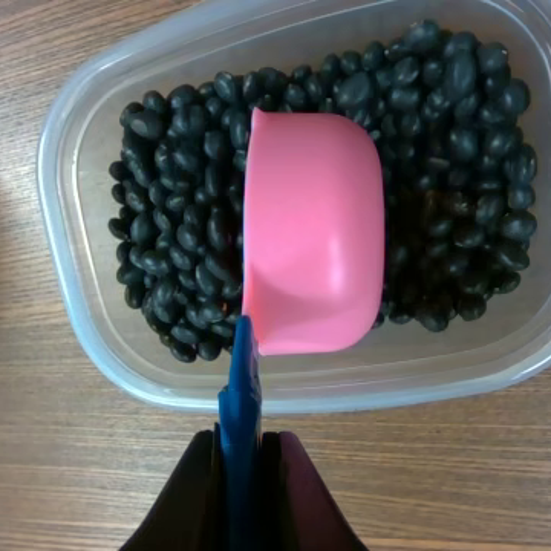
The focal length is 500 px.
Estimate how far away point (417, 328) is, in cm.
17.1
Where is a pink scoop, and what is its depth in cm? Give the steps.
Position in the image: (311, 230)
Edge pixels: (312, 353), (316, 114)
Apparent size = √((316 − 312)² + (353 − 114)²) = 239 px
Real size ≈ 6.7 cm
Distance from the camera = focal length × real size / apparent size = 500 × 6.7 / 239 = 14.0 cm
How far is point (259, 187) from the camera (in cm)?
13.3
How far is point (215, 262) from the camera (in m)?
0.162
